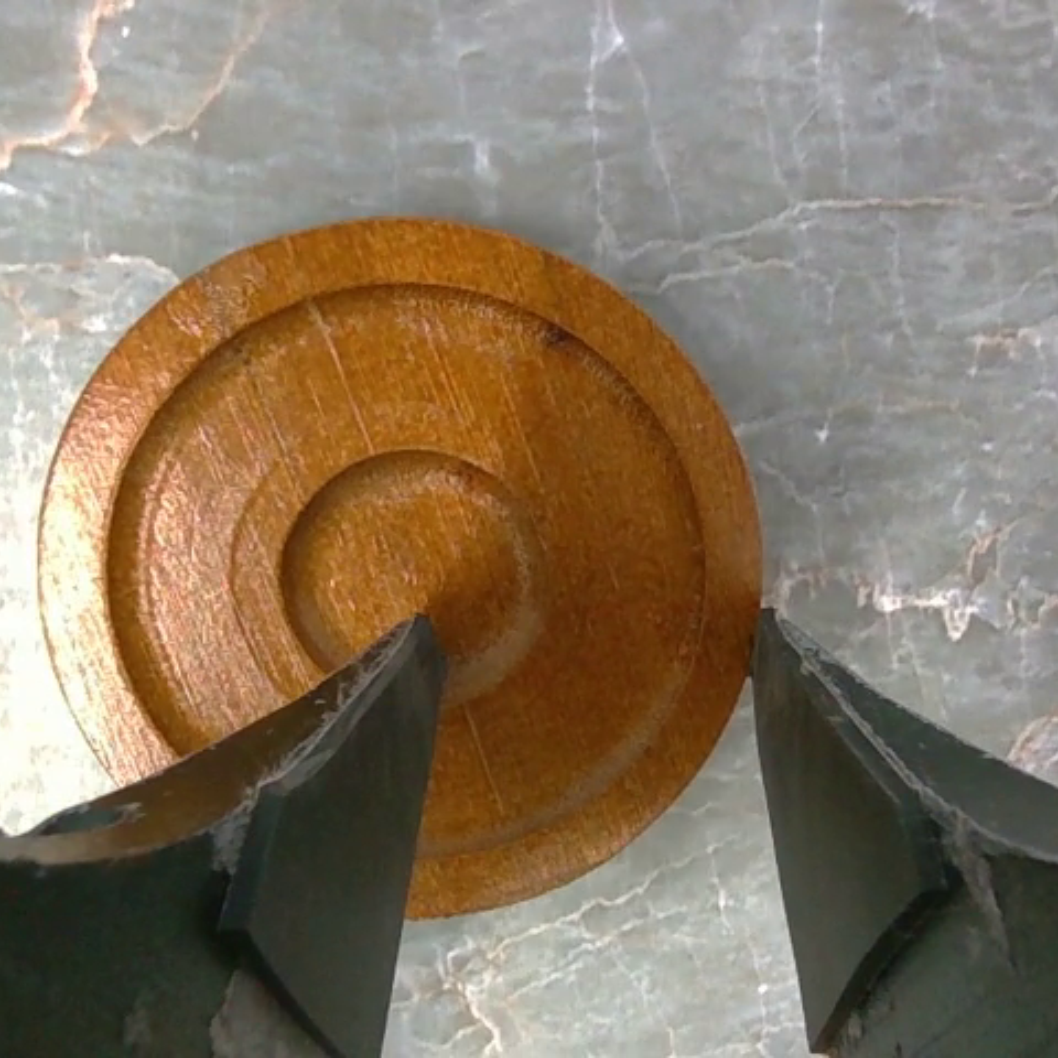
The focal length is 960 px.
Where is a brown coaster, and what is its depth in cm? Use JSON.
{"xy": [397, 428], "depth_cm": 14.5}
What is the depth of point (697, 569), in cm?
15.3
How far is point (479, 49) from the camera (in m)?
0.143
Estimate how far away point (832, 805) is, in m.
0.098
